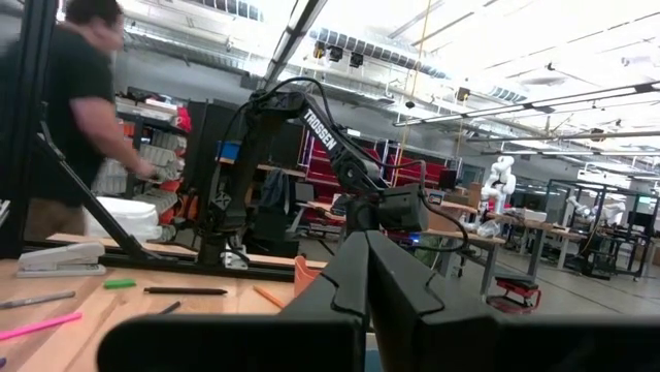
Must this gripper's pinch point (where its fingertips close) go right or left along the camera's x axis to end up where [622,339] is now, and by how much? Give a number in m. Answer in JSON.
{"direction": "right", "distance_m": 0.020}

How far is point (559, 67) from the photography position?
4252 millimetres

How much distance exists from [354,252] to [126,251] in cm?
73.1

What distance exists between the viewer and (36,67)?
59.1cm

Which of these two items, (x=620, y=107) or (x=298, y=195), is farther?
(x=620, y=107)

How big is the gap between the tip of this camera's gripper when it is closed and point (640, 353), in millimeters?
77

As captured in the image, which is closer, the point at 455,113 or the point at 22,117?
the point at 22,117

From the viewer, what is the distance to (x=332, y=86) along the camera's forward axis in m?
4.884

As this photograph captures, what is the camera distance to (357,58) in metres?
4.627

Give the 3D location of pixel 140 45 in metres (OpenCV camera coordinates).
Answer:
(-2.800, -2.075, 4.857)

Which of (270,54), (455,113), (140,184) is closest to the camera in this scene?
(140,184)

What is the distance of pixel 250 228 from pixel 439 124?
12.170ft

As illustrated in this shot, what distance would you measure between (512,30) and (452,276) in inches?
111.71

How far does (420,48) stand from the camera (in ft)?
13.353

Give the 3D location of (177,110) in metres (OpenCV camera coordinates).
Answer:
(-1.219, -0.615, 2.638)

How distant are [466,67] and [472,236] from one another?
2.700 metres

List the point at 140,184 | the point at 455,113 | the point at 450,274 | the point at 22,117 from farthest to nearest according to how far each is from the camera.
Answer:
1. the point at 455,113
2. the point at 450,274
3. the point at 140,184
4. the point at 22,117

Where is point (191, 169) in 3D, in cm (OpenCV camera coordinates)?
(-141.2, -17.7, 335.4)

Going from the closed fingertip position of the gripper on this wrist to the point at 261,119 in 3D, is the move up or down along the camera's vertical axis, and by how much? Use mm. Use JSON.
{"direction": "up", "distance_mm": 152}

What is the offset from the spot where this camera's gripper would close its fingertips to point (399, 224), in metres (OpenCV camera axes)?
(0.095, 0.039, 0.411)

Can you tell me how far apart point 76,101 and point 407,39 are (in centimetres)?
394.4

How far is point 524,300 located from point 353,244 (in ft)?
13.102

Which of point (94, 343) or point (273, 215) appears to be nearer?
point (94, 343)

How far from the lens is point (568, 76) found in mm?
4367

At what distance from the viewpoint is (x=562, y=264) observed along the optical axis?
5423 mm

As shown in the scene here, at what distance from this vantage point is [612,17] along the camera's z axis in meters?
3.313

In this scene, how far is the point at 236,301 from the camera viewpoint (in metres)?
0.625
